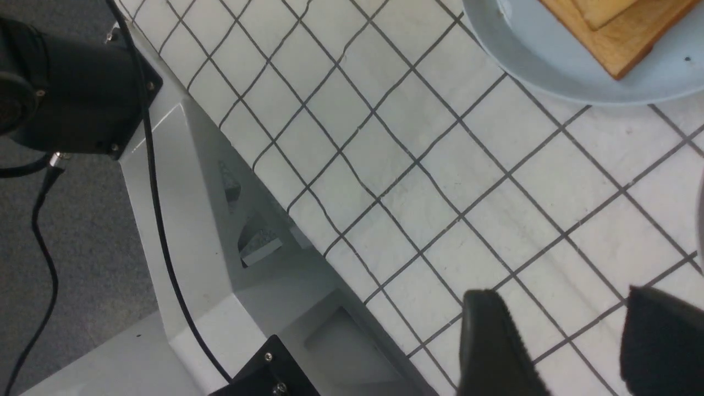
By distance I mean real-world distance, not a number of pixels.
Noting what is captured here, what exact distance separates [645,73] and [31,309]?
7.116 ft

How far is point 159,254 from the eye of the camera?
545 mm

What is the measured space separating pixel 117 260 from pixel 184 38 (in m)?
1.302

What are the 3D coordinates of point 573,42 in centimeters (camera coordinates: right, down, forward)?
(12.1, -9.4, 28.6)

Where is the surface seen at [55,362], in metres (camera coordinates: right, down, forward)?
(-1.081, 0.547, 1.760)

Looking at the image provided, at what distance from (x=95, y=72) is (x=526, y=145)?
35.2cm

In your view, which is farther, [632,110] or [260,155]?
[260,155]

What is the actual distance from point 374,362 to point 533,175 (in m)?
0.218

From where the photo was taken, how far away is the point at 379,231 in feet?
1.167

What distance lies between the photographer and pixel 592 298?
289 millimetres

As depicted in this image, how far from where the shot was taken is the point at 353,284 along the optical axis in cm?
36.8

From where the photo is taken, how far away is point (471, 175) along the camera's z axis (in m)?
0.321

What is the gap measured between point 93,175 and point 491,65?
1.589 metres

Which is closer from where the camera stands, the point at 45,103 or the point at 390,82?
the point at 390,82

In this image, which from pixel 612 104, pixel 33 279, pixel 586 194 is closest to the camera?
pixel 612 104

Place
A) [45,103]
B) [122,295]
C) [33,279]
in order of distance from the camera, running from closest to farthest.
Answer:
[45,103], [122,295], [33,279]

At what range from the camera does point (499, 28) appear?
0.303 metres

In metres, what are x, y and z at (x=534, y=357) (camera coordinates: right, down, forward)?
(0.105, 0.092, 0.307)

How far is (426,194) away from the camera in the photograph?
33.6cm

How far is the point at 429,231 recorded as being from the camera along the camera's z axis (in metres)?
0.337

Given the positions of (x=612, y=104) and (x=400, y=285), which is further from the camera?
(x=400, y=285)

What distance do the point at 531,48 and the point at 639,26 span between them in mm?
59

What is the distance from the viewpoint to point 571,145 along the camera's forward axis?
0.953 feet
